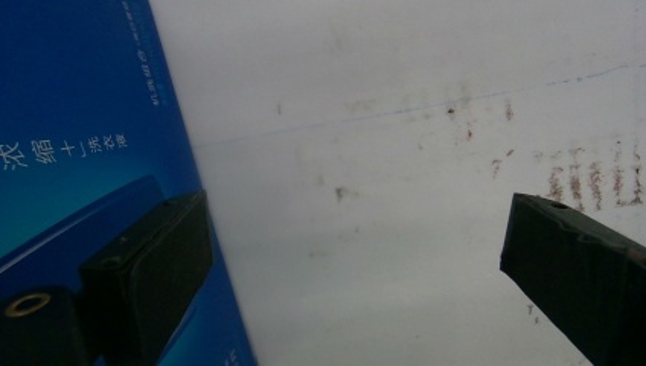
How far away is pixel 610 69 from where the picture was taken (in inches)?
6.91

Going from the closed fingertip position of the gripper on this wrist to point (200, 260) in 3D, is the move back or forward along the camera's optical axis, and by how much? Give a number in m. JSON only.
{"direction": "back", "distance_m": 0.024}

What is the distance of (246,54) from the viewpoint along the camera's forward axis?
0.177 m

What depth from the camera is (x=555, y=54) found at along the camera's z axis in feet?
0.572

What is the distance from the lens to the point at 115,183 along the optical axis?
11.7 centimetres

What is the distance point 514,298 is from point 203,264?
0.657 feet

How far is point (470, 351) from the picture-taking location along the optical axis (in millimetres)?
219

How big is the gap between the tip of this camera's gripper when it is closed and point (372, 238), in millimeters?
93

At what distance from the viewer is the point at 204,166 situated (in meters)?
0.192

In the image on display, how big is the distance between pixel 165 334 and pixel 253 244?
13.2cm

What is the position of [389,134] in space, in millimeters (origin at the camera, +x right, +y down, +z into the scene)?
(37, -27, 186)

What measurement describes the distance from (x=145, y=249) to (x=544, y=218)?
9.0 centimetres

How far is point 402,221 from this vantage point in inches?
7.80

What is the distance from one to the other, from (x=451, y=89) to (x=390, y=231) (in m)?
0.087

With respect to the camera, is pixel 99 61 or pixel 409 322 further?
pixel 409 322

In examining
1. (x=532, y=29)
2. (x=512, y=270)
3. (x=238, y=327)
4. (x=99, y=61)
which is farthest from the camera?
(x=238, y=327)

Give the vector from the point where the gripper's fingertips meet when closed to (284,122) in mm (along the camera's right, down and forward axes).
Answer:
(-32, -41, 72)

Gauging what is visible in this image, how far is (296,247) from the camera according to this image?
0.203 metres

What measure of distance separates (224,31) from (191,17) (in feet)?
0.061

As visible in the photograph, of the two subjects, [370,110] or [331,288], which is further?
[331,288]

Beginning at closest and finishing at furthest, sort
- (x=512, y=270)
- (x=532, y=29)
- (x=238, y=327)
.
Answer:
1. (x=512, y=270)
2. (x=532, y=29)
3. (x=238, y=327)

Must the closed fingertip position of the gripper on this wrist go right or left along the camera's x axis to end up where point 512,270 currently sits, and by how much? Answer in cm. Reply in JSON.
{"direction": "right", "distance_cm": 4.4}

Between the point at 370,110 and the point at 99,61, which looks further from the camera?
the point at 370,110

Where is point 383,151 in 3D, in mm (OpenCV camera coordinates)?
(34, -18, 188)

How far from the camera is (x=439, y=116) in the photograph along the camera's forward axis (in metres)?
0.183

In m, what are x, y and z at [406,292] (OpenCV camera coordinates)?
(0.052, 0.069, 0.209)

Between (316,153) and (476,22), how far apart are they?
10.9cm
